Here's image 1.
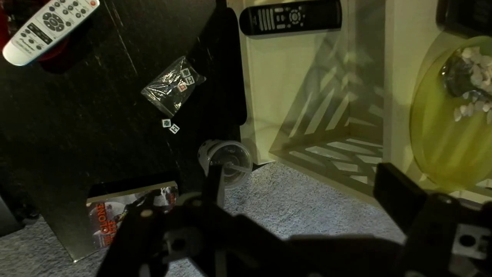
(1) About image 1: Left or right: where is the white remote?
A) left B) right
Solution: A
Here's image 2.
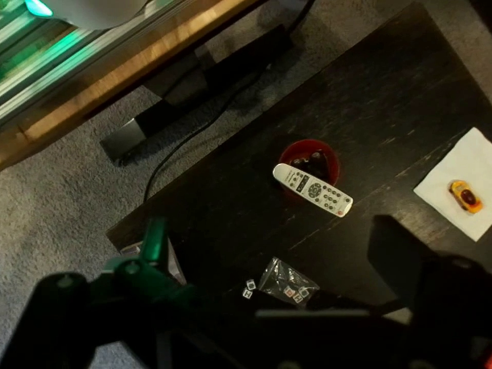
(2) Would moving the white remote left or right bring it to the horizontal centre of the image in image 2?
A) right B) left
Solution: B
